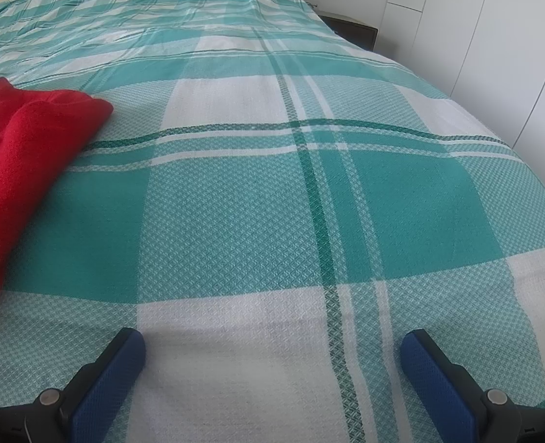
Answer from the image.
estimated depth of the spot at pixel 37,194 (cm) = 11.5
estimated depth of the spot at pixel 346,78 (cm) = 22.2
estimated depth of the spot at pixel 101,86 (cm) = 21.0
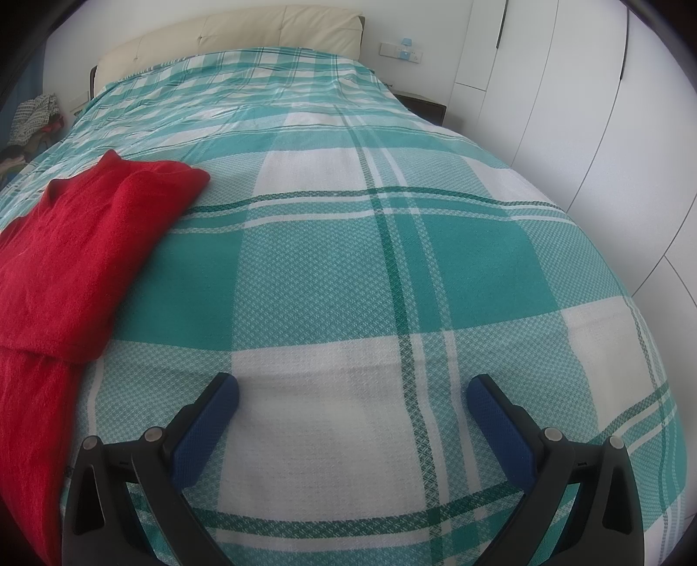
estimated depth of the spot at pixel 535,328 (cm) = 11.0
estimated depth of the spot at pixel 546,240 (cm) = 14.4
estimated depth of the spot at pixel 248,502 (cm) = 6.5
